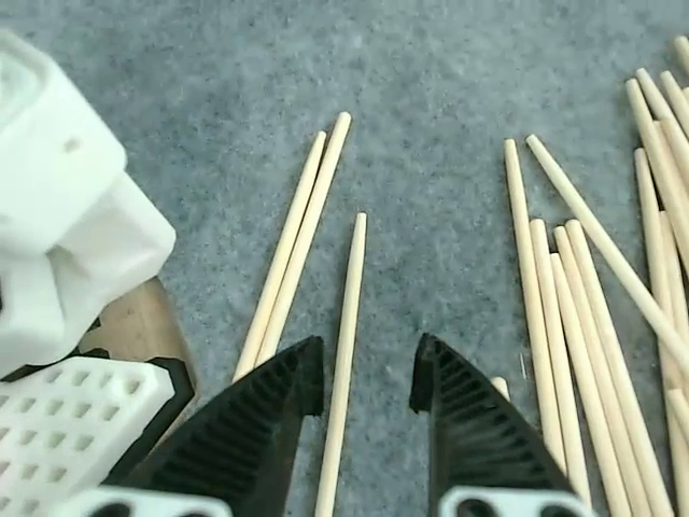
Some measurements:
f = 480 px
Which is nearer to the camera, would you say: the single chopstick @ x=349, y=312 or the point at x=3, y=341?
The point at x=3, y=341

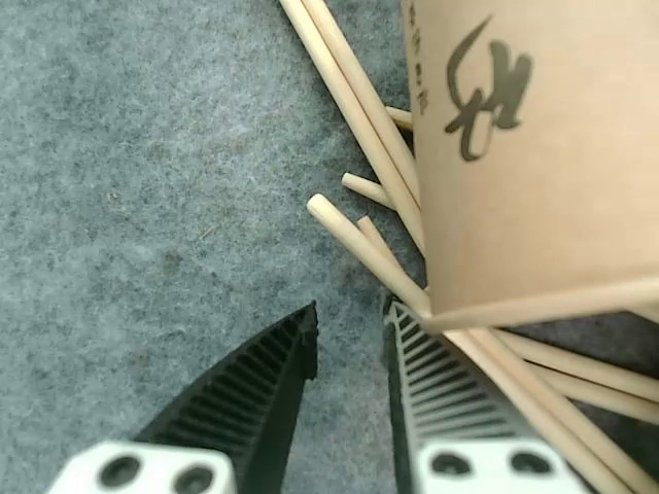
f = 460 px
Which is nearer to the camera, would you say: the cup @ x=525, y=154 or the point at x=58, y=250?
The cup @ x=525, y=154

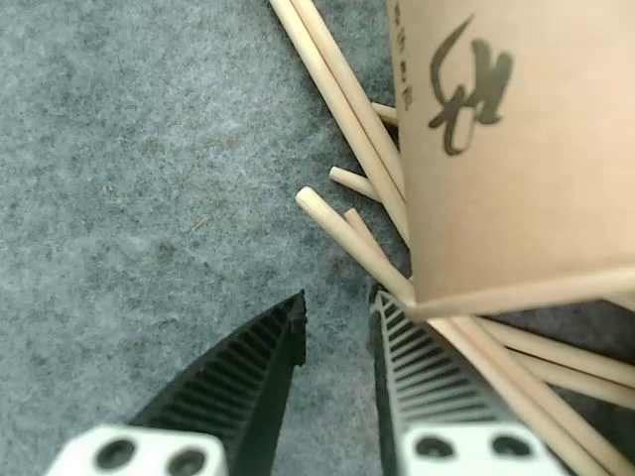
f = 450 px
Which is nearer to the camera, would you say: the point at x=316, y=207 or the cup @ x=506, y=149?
The cup @ x=506, y=149

